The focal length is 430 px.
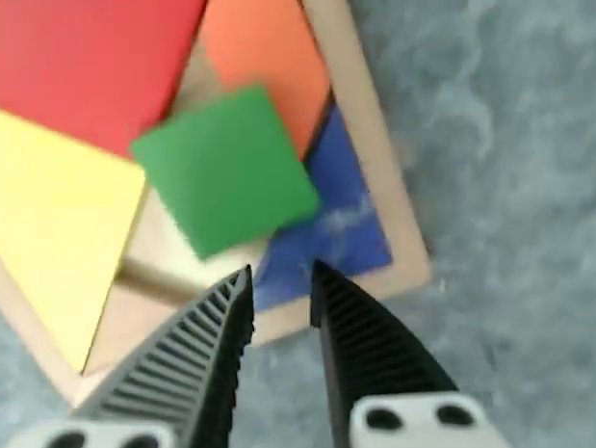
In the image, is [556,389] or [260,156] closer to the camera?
[260,156]

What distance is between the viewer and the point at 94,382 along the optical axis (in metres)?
0.135

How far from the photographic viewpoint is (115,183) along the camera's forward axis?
0.376ft

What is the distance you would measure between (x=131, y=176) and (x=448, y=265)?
0.097 metres

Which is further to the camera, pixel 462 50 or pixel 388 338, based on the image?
pixel 462 50

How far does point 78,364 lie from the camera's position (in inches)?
5.18

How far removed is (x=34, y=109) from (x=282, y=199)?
66 mm

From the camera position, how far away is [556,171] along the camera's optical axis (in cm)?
13.0

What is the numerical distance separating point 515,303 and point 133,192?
12.3 centimetres

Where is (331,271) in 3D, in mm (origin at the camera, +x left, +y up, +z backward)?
(-9, -13, -120)

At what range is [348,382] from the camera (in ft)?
0.278

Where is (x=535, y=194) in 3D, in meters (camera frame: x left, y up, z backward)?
(-0.071, 0.009, -0.132)

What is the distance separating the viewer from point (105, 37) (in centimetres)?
10.4

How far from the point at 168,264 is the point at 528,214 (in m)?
0.110

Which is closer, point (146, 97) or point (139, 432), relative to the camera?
point (139, 432)

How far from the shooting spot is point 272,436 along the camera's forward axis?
0.156 metres

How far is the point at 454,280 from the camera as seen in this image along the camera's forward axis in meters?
0.139

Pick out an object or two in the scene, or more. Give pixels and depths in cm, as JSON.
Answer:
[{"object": "red triangle", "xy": [87, 60], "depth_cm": 10.5}, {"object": "yellow triangle", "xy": [48, 233], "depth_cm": 11.8}, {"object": "square wooden tray", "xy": [368, 122], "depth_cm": 11.5}, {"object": "green square", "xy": [221, 171], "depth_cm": 10.7}]
